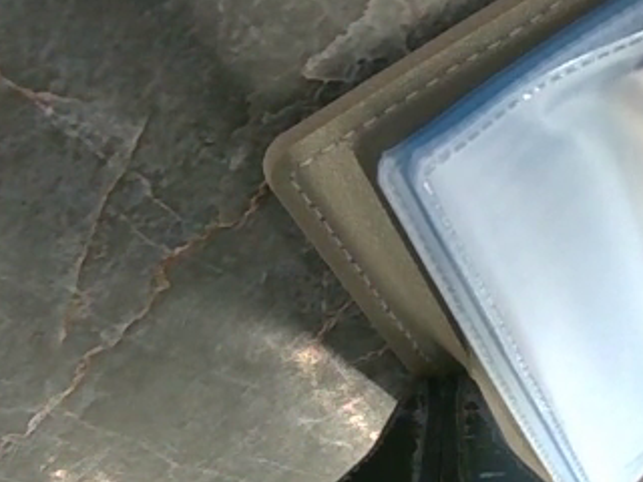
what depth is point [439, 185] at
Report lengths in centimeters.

10.7

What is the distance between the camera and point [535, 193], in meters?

0.112

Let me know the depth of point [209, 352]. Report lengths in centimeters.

13.3

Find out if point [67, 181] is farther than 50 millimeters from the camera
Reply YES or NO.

YES

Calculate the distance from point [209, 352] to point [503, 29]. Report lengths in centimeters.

6.3

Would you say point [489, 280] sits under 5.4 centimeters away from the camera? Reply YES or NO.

NO

